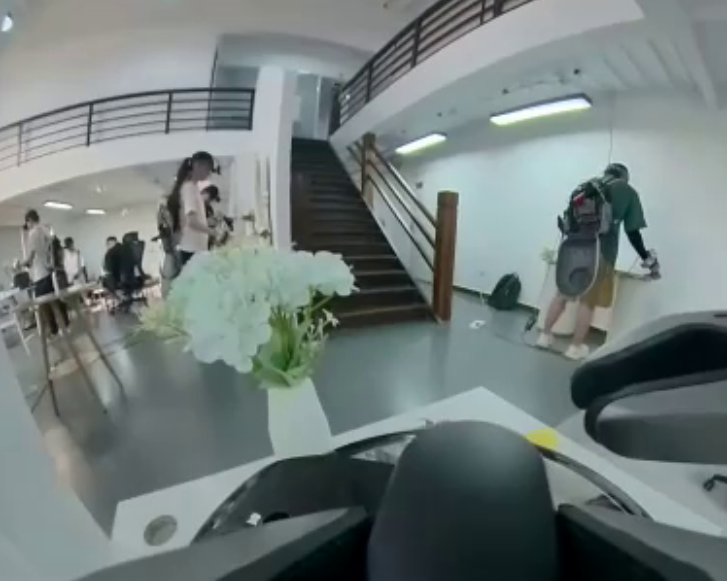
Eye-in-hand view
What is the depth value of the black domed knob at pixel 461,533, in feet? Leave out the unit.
0.2
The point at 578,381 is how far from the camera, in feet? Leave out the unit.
0.4
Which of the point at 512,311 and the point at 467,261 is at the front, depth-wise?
point at 512,311
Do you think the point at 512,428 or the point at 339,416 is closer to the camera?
point at 512,428
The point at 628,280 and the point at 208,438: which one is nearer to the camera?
point at 208,438
